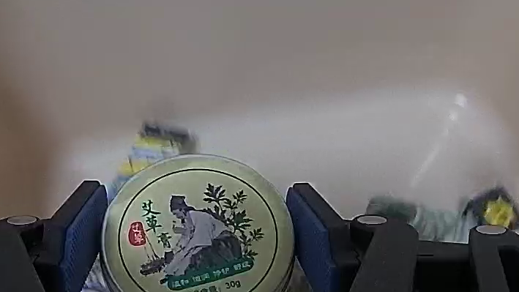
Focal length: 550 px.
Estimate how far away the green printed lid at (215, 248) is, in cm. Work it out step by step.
Actual size ≈ 4.6 cm
Opposite edges: (102, 248), (293, 248)
Size in the image = 293 - 102 = 191 px
Distance = focal length * actual size / size in the image = 550 * 4.6 / 191 = 13.2 cm
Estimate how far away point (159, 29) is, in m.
0.255
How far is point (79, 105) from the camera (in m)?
0.273
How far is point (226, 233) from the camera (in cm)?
12.6
